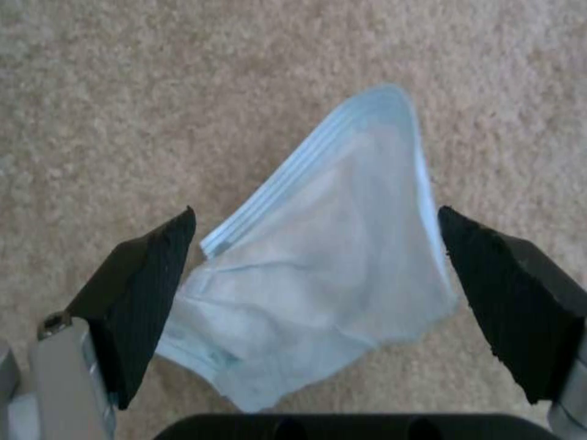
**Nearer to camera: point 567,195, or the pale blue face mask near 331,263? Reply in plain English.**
The pale blue face mask near 331,263 is nearer the lens.

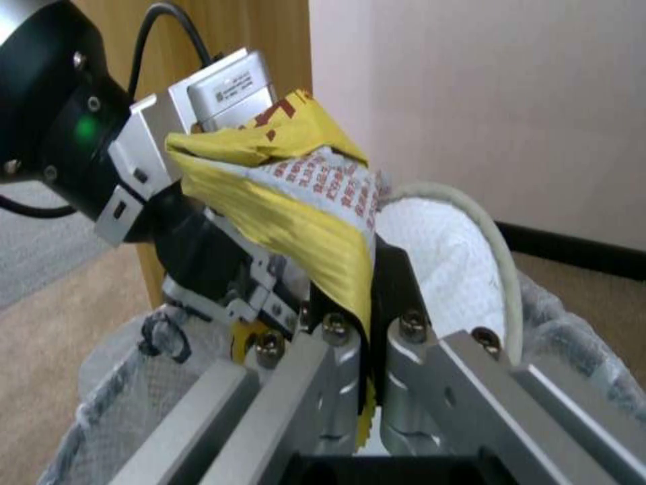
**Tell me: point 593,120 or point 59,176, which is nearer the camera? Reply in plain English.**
That's point 59,176.

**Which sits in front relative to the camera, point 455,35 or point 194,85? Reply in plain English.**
Point 194,85 is the nearer one.

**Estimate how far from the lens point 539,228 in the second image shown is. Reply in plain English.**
Roughly 29.4 in from the viewpoint.

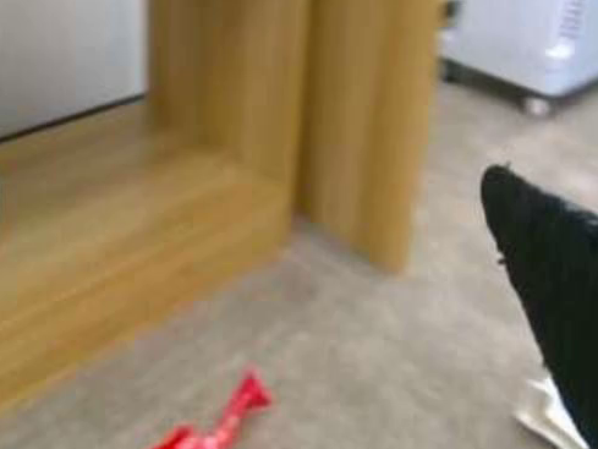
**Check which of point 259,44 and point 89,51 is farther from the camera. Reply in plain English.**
Point 89,51 is deeper.

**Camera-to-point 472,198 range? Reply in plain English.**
Depth: 46.8 in.

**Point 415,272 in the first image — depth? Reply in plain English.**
That's 5.9 in.

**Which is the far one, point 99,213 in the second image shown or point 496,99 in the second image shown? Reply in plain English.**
point 496,99 in the second image shown

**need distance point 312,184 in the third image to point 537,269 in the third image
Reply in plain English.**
It's about 35.5 in.

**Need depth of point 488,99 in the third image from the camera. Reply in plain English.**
Looks like 63.5 in.

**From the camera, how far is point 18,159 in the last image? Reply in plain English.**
About 35.8 in from the camera.

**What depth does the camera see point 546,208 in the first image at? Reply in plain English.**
Looks like 6.9 in.

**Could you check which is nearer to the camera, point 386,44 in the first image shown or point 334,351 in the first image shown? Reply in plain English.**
Point 334,351 in the first image shown, I think.

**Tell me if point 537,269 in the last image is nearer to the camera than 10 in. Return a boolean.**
True

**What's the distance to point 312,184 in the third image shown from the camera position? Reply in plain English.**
It's about 40.1 in away.

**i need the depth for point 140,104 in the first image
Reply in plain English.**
Approximately 6.0 in.

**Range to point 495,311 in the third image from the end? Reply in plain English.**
Maybe 3.6 in.

